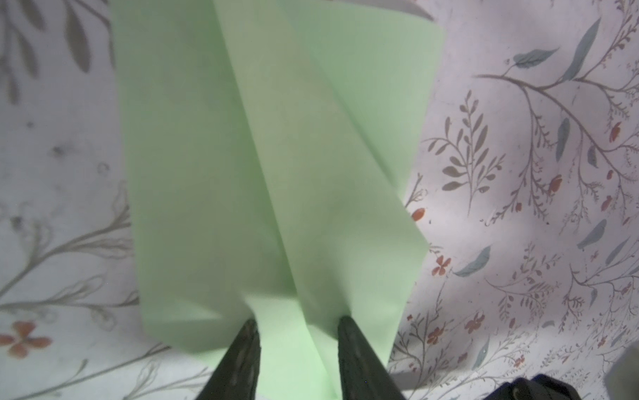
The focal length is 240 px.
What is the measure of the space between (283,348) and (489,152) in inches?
5.03

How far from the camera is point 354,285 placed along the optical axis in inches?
3.85

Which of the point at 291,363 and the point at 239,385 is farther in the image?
the point at 291,363

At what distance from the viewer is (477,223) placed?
134 mm

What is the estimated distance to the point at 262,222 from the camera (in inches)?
3.19

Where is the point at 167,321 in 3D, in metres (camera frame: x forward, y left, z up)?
(0.079, 0.053, -0.040)

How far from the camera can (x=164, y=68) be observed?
5.8cm

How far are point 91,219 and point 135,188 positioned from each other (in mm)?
14

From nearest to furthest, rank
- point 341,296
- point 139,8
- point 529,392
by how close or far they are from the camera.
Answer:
point 139,8 → point 341,296 → point 529,392

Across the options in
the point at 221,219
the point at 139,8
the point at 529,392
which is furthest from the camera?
the point at 529,392

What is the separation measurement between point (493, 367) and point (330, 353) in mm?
180

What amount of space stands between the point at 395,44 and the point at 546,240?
172 millimetres

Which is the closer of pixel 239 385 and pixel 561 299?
pixel 239 385

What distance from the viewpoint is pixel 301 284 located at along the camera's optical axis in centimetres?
9.3

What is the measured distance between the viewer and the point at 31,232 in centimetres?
5.6

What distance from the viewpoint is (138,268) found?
70 millimetres

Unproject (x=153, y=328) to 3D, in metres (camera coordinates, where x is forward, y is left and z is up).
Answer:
(0.078, 0.057, -0.042)

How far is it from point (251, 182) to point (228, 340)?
0.200 feet

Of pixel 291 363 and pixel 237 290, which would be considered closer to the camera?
pixel 237 290

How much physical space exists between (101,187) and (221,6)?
5.5 centimetres

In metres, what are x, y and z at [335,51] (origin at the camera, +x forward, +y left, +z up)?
(0.073, -0.005, 0.043)

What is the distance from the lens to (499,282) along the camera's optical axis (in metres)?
0.163

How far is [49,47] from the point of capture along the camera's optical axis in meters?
0.048
